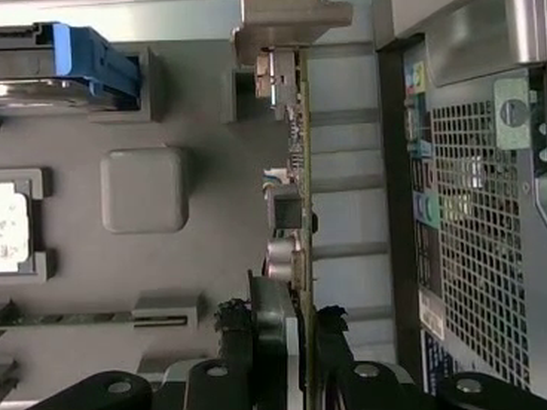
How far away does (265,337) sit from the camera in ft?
0.45

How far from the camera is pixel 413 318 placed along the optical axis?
344 mm

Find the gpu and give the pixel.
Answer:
(300, 162)

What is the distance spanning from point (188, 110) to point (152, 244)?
3.18 inches

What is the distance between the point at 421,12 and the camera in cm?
24.6

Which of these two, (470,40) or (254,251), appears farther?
(254,251)

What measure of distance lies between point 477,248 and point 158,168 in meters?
0.14

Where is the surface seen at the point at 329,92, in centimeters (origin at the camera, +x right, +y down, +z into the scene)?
(3.3, -6.6, 34.3)

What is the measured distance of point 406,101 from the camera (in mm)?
321

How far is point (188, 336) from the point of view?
349 mm

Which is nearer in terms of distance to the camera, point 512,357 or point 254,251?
point 512,357

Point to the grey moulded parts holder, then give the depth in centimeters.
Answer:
[75,131], 33.2 centimeters

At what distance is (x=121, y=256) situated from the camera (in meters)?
0.34

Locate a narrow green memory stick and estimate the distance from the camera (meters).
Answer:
(52, 317), 0.338 meters

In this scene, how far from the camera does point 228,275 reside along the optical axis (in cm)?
34.8

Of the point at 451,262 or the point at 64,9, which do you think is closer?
the point at 451,262

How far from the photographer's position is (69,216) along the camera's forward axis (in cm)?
33.8

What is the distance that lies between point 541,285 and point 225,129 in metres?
0.19

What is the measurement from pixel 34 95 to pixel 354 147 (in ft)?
0.65

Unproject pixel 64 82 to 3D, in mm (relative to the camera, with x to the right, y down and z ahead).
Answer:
(-71, -41, 192)
